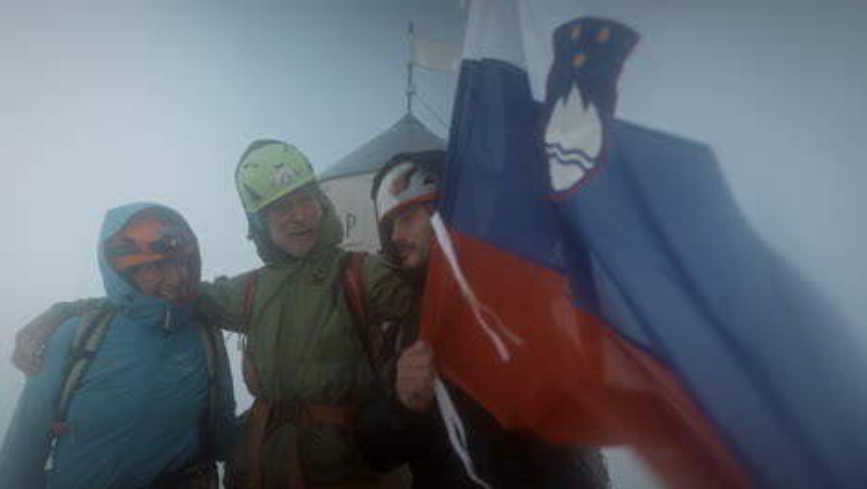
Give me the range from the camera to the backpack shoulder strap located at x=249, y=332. The camera sees the backpack shoulder strap located at x=249, y=332 at a depth of 58 inches.
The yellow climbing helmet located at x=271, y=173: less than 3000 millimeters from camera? yes
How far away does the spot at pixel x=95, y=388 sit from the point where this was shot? Looking through the camera, the spot at pixel x=95, y=388 is about 57 inches away.
